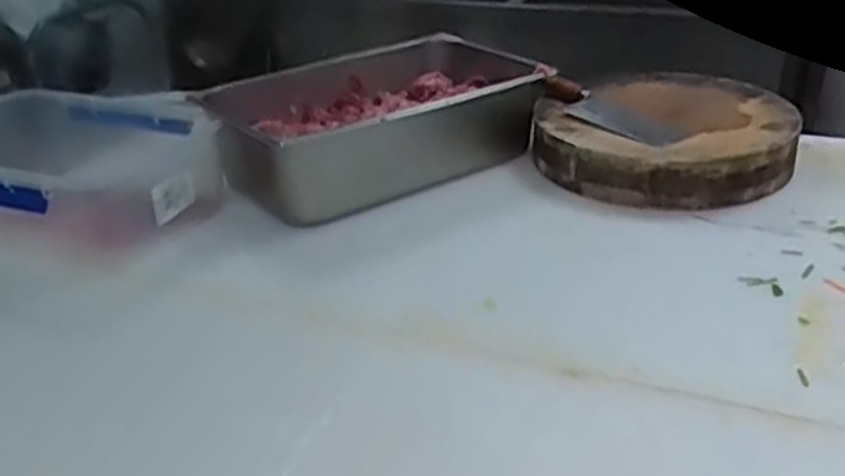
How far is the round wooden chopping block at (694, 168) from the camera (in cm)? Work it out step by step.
Endpoints: (532, 133), (798, 147)
Real span: about 42.4 cm
Apparent span = sqrt((798 - 532)^2 + (147 - 133)^2) = 266 px
Focal length: about 830 px
Distance from the camera = focal length * real span / apparent span = 830 * 42.4 / 266 = 132.3 cm
